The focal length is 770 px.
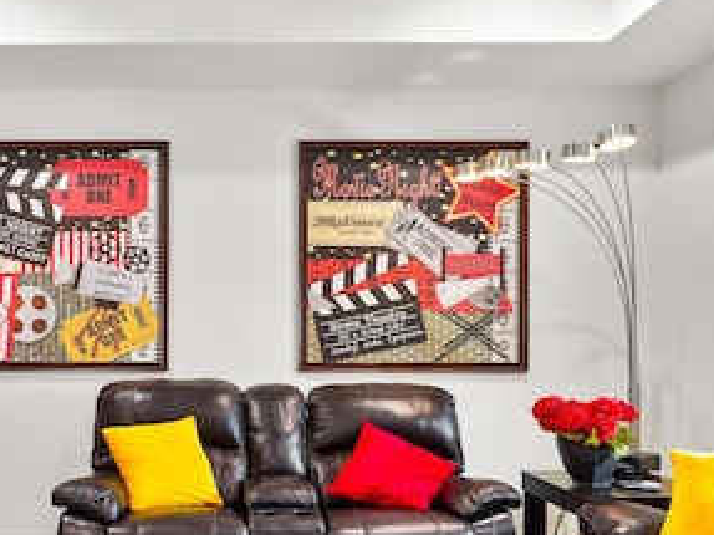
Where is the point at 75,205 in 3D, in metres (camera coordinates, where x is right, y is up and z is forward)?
(-1.57, 0.35, 4.12)

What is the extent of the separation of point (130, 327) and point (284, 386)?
3.16 feet

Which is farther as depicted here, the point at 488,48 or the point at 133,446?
the point at 488,48

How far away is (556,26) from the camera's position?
13.1ft

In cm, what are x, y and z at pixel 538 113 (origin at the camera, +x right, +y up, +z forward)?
(97, 84, 464)

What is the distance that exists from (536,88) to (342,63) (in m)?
1.21

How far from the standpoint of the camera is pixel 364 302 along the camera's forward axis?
14.3ft

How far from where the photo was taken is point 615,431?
3.36 meters

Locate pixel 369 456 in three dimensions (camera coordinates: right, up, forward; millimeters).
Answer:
(44, -891, 3596)

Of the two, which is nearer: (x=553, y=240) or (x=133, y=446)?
(x=133, y=446)

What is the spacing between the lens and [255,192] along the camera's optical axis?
4.33 metres

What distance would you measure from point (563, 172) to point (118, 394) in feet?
9.07

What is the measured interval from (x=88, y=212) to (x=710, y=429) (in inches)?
135

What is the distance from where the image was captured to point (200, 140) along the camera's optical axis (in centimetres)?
430

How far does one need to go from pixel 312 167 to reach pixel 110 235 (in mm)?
1184

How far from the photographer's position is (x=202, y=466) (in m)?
3.45

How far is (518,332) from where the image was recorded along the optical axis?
4487 mm

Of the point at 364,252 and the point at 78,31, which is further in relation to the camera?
the point at 364,252

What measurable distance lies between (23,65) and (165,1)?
83 centimetres

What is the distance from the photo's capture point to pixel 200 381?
3.79 meters

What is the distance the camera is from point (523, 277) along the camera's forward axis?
4.54 m
